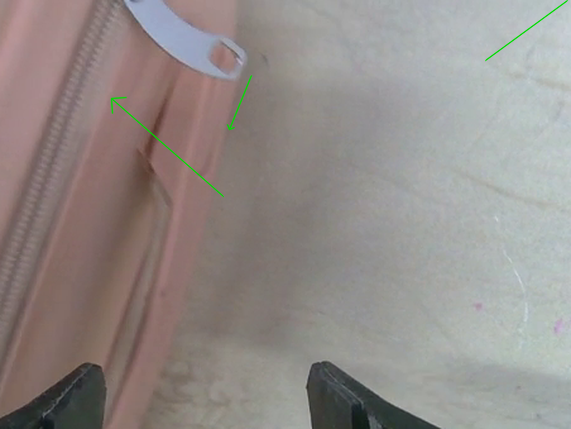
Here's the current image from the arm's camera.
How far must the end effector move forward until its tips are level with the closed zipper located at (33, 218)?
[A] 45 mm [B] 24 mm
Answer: [B] 24 mm
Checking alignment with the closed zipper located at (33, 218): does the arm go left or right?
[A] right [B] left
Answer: [B] left
